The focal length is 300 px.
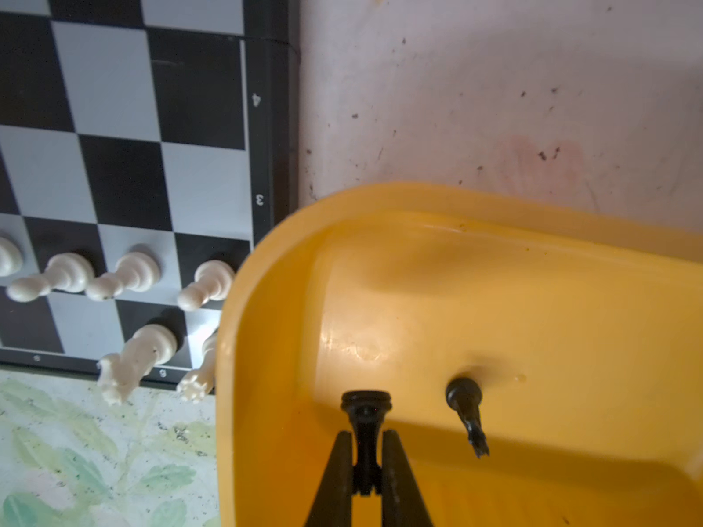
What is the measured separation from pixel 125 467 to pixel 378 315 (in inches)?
7.93

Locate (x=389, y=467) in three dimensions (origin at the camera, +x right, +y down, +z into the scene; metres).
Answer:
(0.010, 0.048, 0.071)

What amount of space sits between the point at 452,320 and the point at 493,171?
2.52 inches

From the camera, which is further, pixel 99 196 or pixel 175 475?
pixel 175 475

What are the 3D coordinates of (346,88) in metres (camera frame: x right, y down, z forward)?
(-0.001, -0.063, 0.118)

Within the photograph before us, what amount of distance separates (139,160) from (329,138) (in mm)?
72

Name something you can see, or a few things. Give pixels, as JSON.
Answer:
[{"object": "yellow tray", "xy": [547, 214]}]

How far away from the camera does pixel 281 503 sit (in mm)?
125

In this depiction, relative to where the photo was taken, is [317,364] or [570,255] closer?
[570,255]

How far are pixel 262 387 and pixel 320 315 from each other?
0.141 feet

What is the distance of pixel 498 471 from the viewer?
161mm

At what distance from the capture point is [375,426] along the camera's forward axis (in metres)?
0.09

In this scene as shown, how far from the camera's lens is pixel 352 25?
0.11m

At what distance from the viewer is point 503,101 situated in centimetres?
11.3

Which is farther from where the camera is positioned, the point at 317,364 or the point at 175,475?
the point at 175,475

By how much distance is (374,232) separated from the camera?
0.418 ft

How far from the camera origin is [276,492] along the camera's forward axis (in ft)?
0.41

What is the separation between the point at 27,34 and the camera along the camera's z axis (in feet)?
0.36
